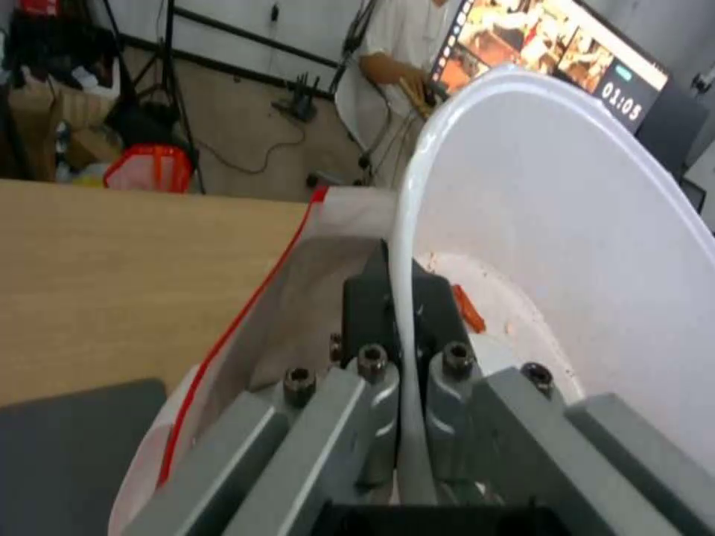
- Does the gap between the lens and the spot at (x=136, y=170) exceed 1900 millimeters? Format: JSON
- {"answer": false}
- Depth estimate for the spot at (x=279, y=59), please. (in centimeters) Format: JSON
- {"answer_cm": 275.3}
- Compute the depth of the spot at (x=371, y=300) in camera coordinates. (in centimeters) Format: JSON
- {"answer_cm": 11.9}
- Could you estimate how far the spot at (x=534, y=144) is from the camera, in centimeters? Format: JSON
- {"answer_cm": 20.8}
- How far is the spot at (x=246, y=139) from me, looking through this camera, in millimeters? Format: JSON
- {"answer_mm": 2293}
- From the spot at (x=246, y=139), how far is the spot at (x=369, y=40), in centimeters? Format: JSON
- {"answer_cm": 98.9}
